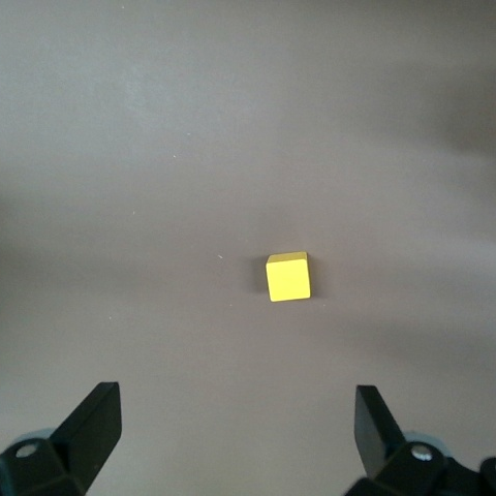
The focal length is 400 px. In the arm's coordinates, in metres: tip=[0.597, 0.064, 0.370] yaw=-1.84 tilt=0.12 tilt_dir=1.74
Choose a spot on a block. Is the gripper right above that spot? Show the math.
Block: at (287, 269)
Spot straight below the gripper: (287, 248)
Error right in the picture ≈ 0.003 m
Error up in the picture ≈ -0.018 m
Picture right, in the arm's axes = (cos(yaw), sin(yaw)) = (cos(-1.84), sin(-1.84)) = (-0.266, -0.964)
Picture up, in the arm's axes = (-sin(yaw), cos(yaw)) = (0.964, -0.266)
Move = error right * picture right + error up * picture up = 0.003 * (-0.266, -0.964) + (-0.018) * (0.964, -0.266) = (-0.018, 0.002) m
Target = tip + move = (0.597, 0.064) + (-0.018, 0.002) = (0.579, 0.066) m
Length of the move = sqrt((-0.018)^2 + 0.002^2) = 0.018 m
Lined up (within 0.02 m)? 0.018 < 0.02, so yes
